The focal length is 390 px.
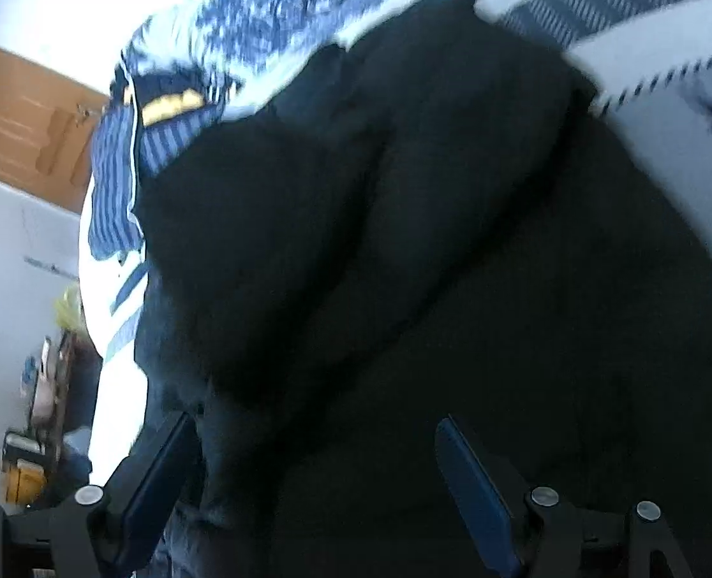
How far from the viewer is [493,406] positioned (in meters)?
0.165

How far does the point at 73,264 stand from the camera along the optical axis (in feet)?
6.891

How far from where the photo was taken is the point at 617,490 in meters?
0.117

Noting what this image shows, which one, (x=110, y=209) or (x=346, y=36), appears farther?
(x=110, y=209)

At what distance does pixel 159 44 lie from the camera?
71.6 centimetres

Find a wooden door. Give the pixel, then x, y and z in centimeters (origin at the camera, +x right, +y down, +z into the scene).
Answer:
(6, 116), at (-201.5, -108.5, 146.0)

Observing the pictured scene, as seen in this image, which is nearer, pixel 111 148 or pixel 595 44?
pixel 595 44

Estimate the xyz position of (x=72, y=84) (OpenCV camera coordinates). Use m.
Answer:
(-1.470, -1.144, 1.489)

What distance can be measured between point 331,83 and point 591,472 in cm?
40.0

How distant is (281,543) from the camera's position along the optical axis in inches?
7.42

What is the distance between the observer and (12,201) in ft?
6.097

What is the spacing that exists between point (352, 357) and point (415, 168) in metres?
0.119

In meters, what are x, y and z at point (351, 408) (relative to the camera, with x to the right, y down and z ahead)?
(-0.002, 0.064, 0.204)

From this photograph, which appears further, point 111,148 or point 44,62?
point 44,62

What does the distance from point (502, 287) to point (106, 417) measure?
2.678 feet

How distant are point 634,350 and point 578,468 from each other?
5.4cm

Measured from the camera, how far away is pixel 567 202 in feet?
0.563

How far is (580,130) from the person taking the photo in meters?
0.173
